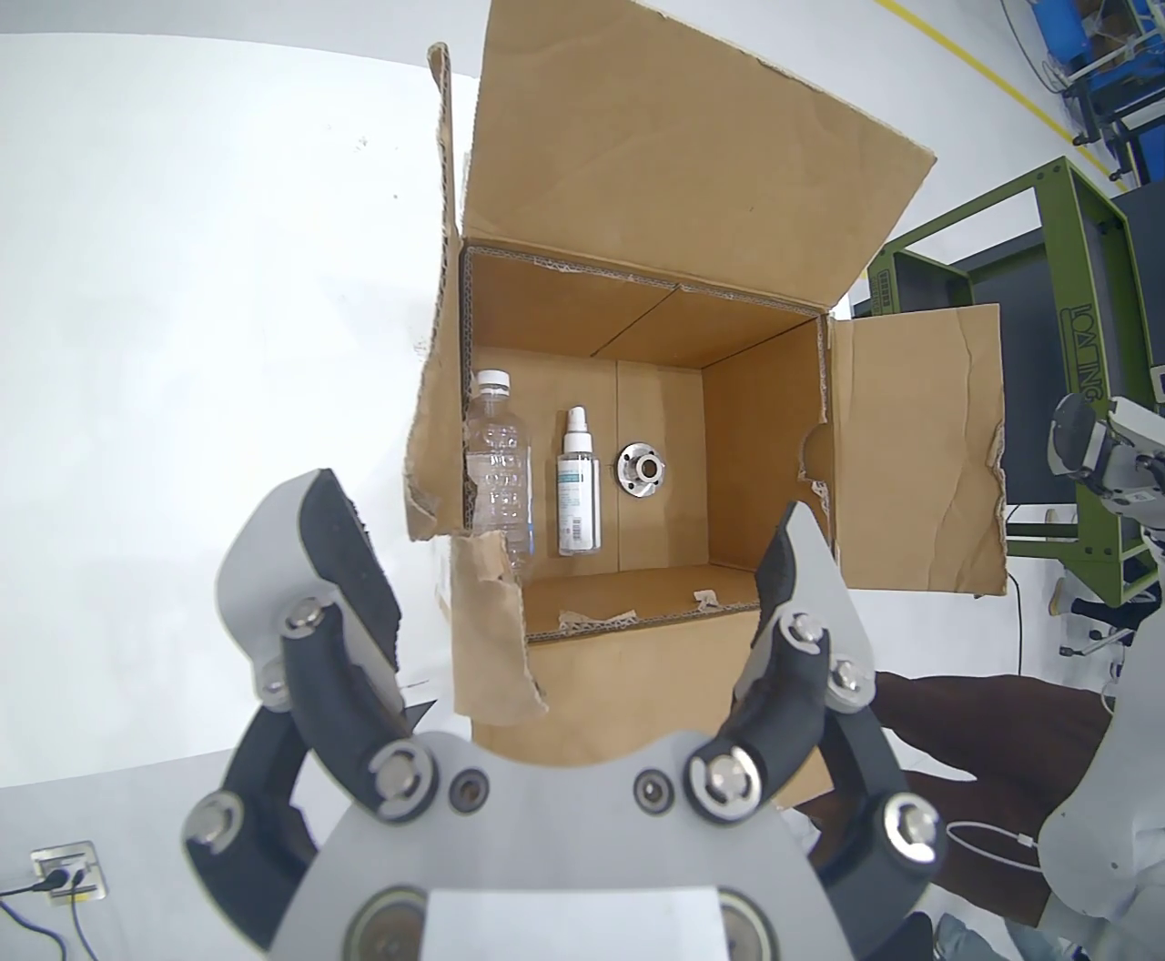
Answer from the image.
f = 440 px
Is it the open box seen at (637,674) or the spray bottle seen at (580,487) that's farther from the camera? the spray bottle
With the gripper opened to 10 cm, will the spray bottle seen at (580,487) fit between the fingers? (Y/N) Y
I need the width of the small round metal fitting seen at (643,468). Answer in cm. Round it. 5 cm
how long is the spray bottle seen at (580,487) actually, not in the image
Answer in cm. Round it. 14 cm
